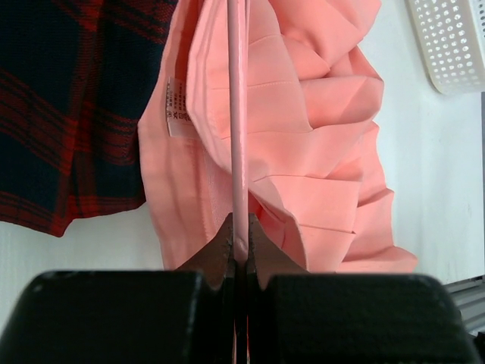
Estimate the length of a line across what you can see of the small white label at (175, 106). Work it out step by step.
Physical size: about 3.8 cm
Edges: (169, 79), (183, 136)
Size in pixels = sqrt((183 - 169)^2 + (136 - 79)^2) = 59 px
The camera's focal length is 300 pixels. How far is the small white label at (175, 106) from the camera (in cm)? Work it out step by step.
Distance = focal length * physical size / size in pixels = 300 * 3.8 / 59 = 19.3 cm
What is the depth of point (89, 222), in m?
0.22
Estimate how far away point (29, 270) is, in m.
0.20
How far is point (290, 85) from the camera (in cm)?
25.3
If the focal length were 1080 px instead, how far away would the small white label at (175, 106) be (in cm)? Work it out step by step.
Distance = focal length * physical size / size in pixels = 1080 * 3.8 / 59 = 69.6 cm
